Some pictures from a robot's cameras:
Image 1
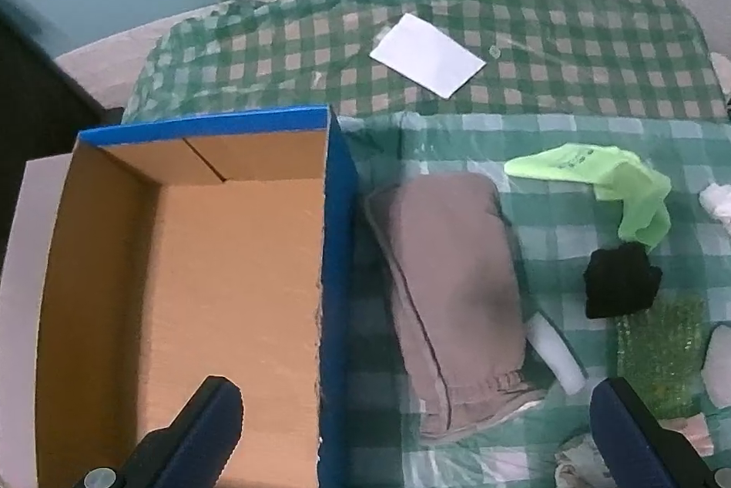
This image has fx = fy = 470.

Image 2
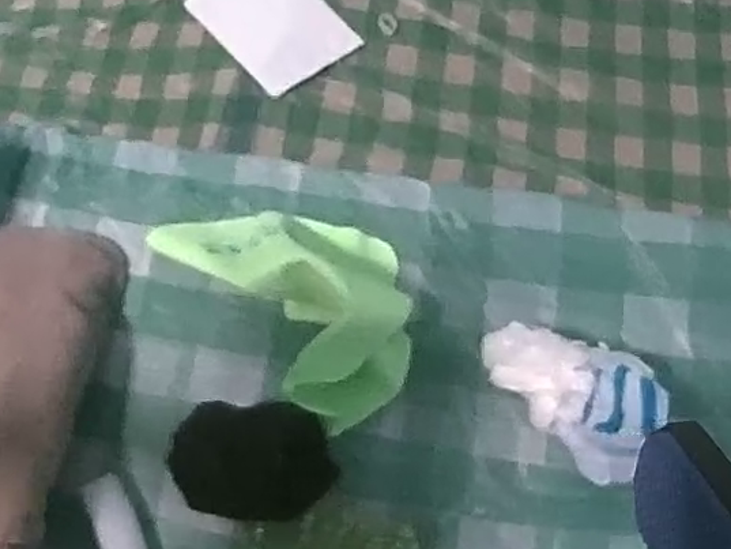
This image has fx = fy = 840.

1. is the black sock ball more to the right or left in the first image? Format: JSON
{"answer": "right"}
